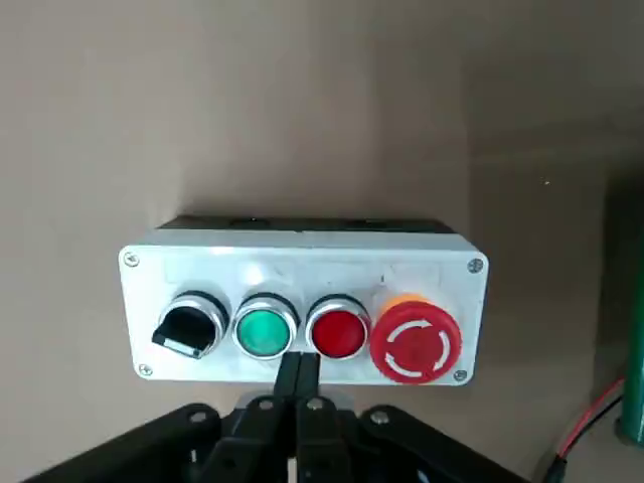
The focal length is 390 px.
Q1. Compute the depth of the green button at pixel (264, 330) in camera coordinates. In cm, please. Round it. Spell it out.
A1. Seventeen centimetres.

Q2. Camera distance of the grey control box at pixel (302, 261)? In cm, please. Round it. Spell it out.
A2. Eighteen centimetres.

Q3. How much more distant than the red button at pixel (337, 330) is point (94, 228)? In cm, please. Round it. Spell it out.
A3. Seven centimetres.

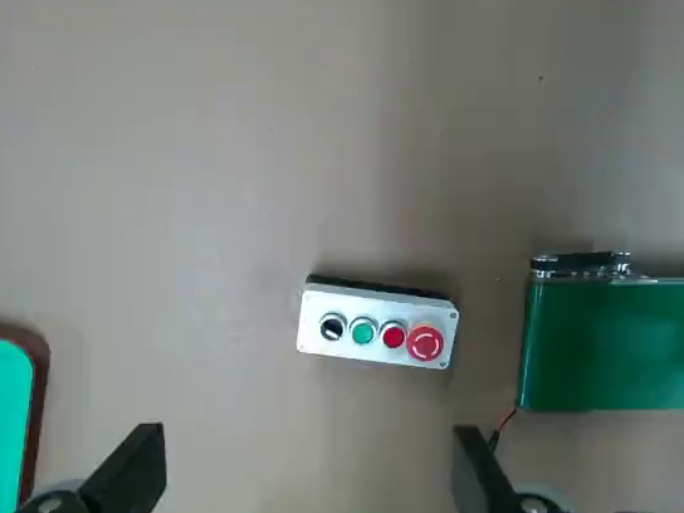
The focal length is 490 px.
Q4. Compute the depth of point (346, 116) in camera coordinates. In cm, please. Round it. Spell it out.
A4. Fifty-four centimetres.

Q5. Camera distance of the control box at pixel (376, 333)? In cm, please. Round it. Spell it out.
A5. Fifty-two centimetres.

